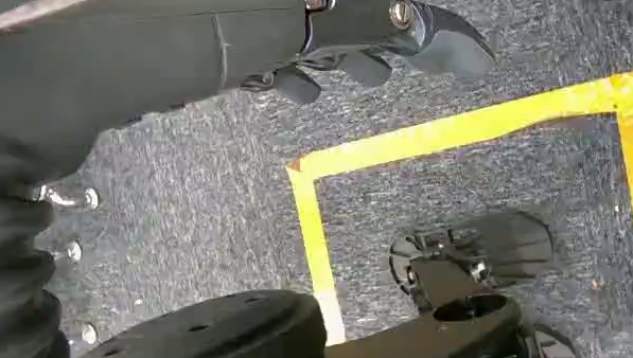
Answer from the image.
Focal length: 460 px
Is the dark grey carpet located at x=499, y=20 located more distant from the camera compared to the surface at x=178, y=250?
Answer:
no
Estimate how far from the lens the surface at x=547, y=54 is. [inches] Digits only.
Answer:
21.8
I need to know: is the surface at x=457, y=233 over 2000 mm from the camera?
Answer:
no
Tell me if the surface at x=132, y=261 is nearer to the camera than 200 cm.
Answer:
yes
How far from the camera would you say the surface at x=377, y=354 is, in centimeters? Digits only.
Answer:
23.3
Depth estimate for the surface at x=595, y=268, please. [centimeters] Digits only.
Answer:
55.1
